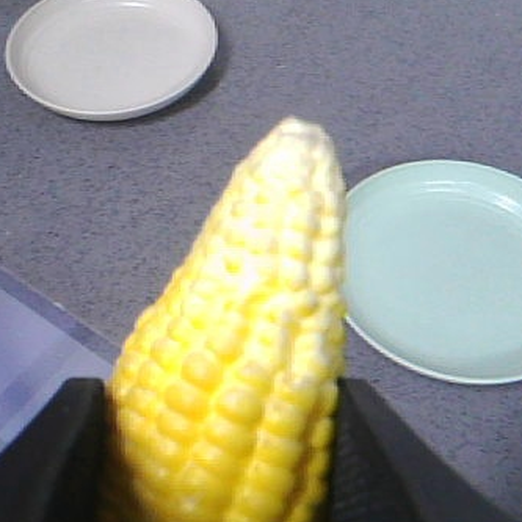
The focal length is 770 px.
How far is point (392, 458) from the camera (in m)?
0.091
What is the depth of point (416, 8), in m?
0.782
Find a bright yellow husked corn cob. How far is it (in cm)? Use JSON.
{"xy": [221, 387], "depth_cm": 10.7}
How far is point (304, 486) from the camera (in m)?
0.110
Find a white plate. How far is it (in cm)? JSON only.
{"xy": [475, 282], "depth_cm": 57.0}
